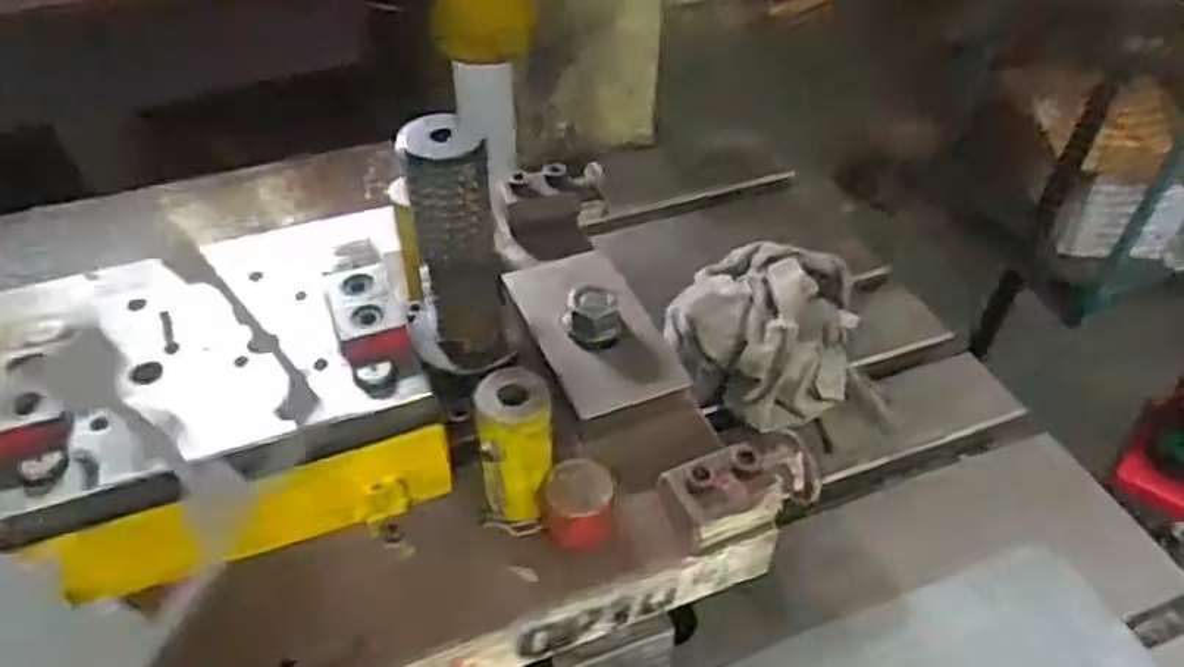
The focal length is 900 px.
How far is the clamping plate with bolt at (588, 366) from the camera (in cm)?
61.9
